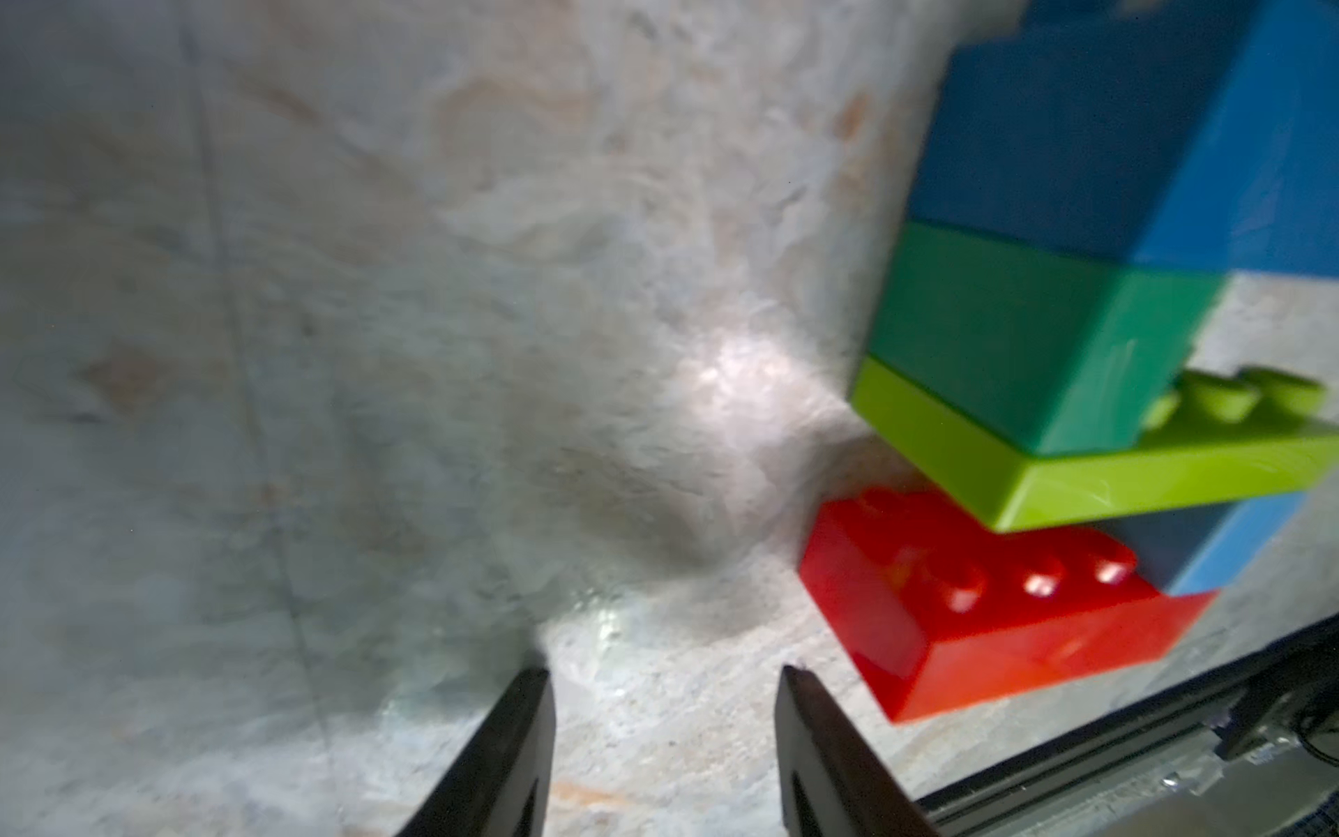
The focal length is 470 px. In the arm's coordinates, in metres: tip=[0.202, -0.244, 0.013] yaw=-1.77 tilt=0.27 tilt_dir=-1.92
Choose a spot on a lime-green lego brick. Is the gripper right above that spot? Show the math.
Lime-green lego brick: at (1201, 460)
Where the gripper would land: (652, 656)
Offset right in the image: about 0.067 m
Offset up in the image: about 0.056 m
Image right, in the arm's axes = (cos(yaw), sin(yaw)) = (cos(-1.77), sin(-1.77)) = (-0.198, -0.980)
Image up, in the arm's axes = (-sin(yaw), cos(yaw)) = (0.980, -0.198)
Move = offset right * image right + offset up * image up = 0.067 * (-0.198, -0.980) + 0.056 * (0.980, -0.198) = (0.042, -0.077) m
Goal = tip + move = (0.202, -0.244) + (0.042, -0.077) = (0.244, -0.321) m
Length of the move = sqrt(0.042^2 + (-0.077)^2) = 0.088 m
Lined up (within 0.02 m)? 0.088 >= 0.02, so no
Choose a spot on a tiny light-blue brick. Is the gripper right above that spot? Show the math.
Tiny light-blue brick: at (1197, 545)
Where the gripper would land: (652, 656)
Offset right in the image: about 0.080 m
Offset up in the image: about 0.040 m
Image right, in the arm's axes = (cos(yaw), sin(yaw)) = (cos(-1.77), sin(-1.77)) = (-0.198, -0.980)
Image up, in the arm's axes = (-sin(yaw), cos(yaw)) = (0.980, -0.198)
Move = offset right * image right + offset up * image up = 0.080 * (-0.198, -0.980) + 0.040 * (0.980, -0.198) = (0.023, -0.086) m
Goal = tip + move = (0.202, -0.244) + (0.023, -0.086) = (0.225, -0.330) m
Length of the move = sqrt(0.023^2 + (-0.086)^2) = 0.089 m
Lined up (within 0.02 m)? 0.089 >= 0.02, so no
